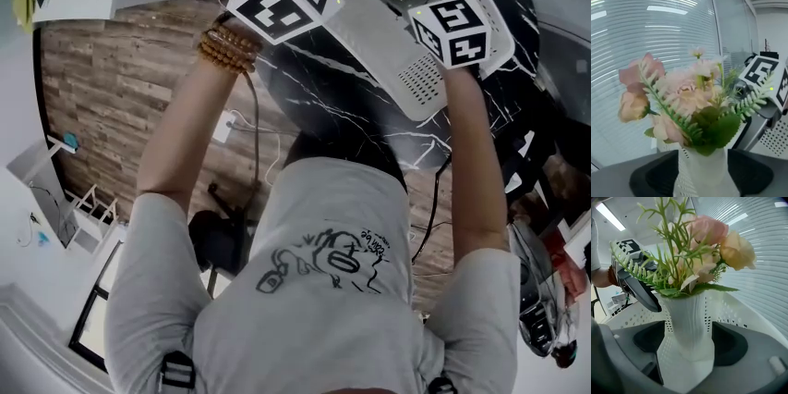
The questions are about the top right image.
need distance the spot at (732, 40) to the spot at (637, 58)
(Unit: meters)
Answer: 0.977 m
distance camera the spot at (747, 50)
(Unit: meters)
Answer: 1.084 m
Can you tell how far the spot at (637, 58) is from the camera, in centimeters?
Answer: 35.3 cm
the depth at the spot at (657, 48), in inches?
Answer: 15.8 in
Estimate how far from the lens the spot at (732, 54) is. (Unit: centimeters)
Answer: 81.3 cm
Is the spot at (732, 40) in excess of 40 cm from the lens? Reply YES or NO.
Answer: YES
